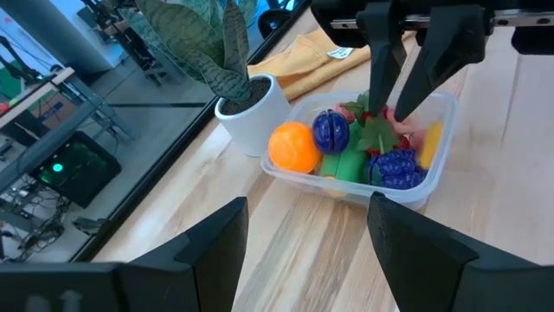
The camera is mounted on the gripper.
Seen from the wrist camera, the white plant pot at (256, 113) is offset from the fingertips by 0.04 metres to the left.
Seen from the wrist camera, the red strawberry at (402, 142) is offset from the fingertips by 0.10 metres to the right.
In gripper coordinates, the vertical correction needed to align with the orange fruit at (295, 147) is 0.03 metres down.
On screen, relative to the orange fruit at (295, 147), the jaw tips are lower.
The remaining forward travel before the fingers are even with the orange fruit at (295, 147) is 0.16 metres.
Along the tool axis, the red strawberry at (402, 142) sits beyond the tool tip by 0.16 metres.
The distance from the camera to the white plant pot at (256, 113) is 0.35 metres.
